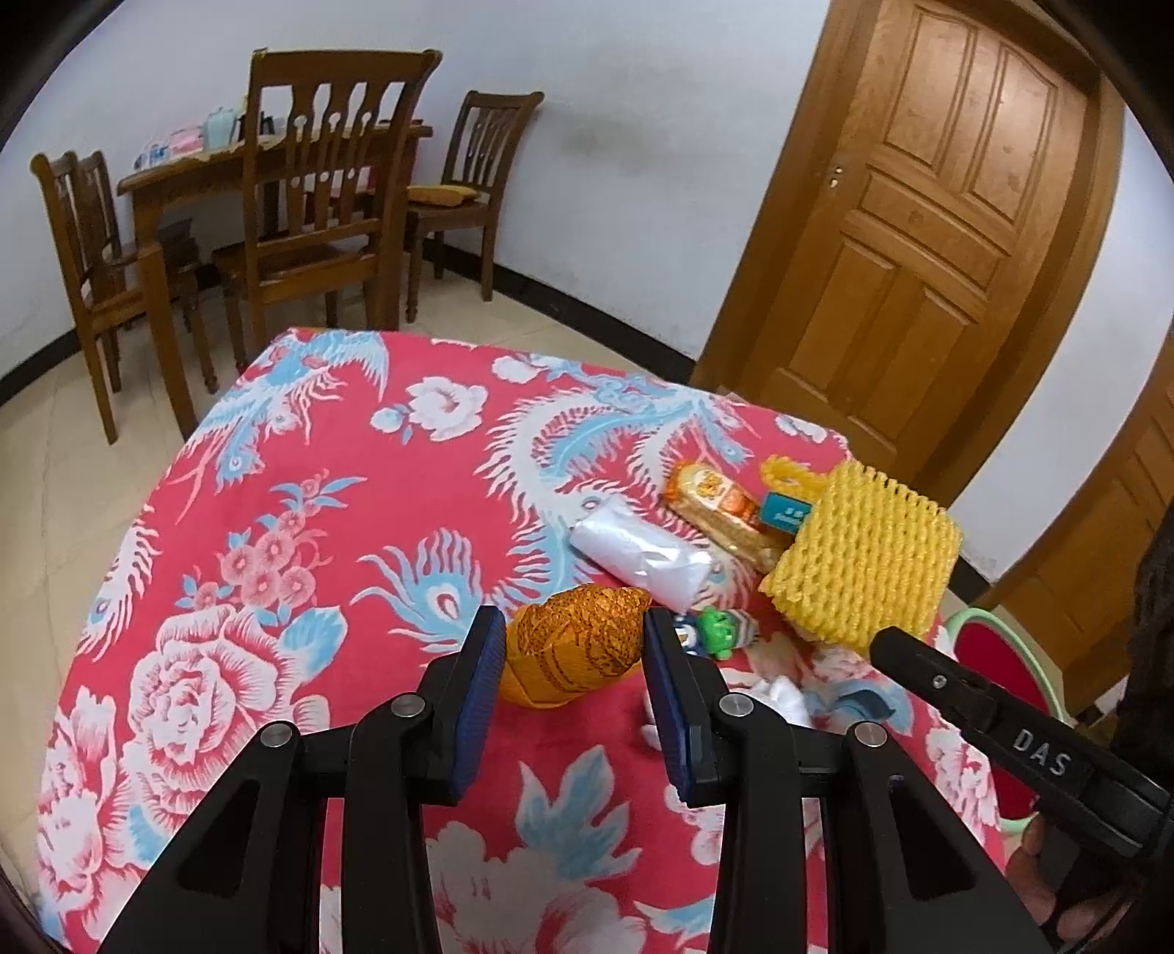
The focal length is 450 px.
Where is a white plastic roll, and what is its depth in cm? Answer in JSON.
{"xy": [637, 551], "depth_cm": 22.1}
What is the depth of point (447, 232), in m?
1.78
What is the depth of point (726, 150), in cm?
102.6
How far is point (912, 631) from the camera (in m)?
0.15
